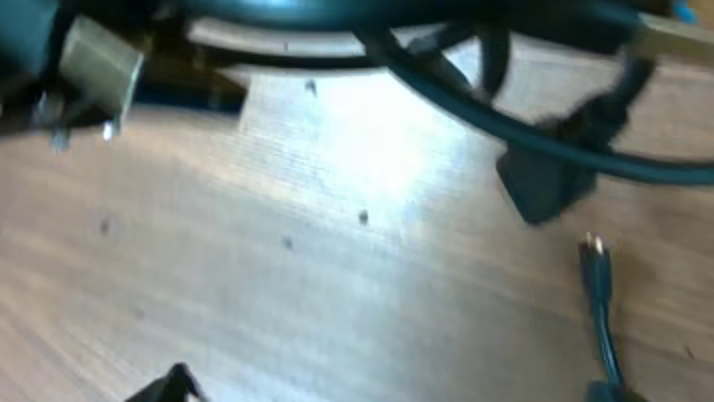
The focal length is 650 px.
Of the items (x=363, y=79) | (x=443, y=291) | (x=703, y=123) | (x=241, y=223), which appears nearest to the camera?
(x=703, y=123)

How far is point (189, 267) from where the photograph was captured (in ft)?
1.25

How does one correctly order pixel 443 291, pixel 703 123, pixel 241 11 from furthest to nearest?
1. pixel 443 291
2. pixel 703 123
3. pixel 241 11

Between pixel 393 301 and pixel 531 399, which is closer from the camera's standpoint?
pixel 531 399

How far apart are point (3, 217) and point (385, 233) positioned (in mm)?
312

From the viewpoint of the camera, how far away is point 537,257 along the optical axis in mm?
277

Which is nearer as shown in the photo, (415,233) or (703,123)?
(703,123)

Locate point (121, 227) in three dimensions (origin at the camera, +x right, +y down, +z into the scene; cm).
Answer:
(-14.6, 1.6, 41.3)

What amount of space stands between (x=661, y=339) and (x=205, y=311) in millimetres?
237

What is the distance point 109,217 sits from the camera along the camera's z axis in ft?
1.38

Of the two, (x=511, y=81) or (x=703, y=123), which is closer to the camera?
(x=703, y=123)

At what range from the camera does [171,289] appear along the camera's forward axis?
0.39 meters

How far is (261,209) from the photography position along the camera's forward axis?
0.36m

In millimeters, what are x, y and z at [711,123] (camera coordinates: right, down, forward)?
(140, -31, 246)

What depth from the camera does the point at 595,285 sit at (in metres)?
0.26

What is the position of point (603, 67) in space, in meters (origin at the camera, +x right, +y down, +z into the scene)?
(0.106, -0.057, 0.270)

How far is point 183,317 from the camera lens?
379mm

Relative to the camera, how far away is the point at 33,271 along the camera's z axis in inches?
17.88

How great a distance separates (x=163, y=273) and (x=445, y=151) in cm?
18.9

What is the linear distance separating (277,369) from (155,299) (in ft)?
0.32

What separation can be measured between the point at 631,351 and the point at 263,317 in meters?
0.18

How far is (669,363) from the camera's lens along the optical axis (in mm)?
246

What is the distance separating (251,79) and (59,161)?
16.8 centimetres
